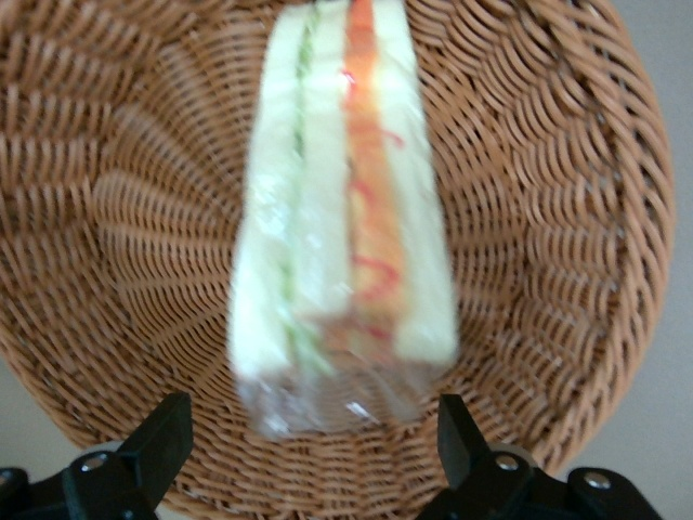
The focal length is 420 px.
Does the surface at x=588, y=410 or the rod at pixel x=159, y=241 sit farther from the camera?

Not in the image

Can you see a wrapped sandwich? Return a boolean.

True

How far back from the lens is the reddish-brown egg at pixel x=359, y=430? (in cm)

Not in the image

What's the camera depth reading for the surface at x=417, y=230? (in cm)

About 12.1 cm

